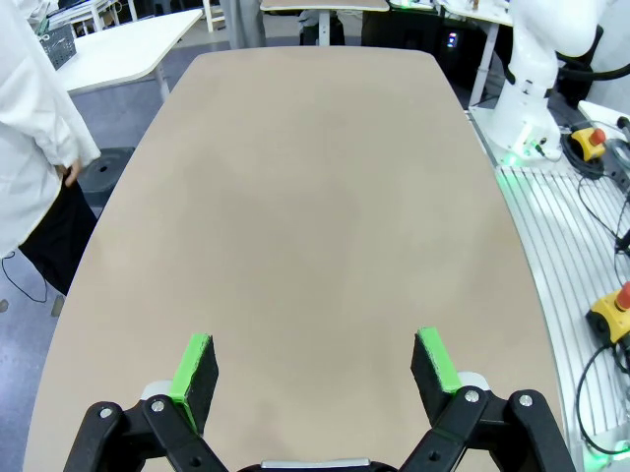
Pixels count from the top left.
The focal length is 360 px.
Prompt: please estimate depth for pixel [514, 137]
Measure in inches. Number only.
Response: 27.9

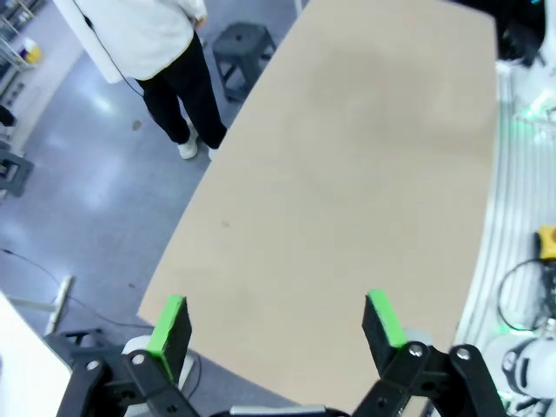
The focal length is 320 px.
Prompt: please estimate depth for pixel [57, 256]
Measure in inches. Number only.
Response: 71.0

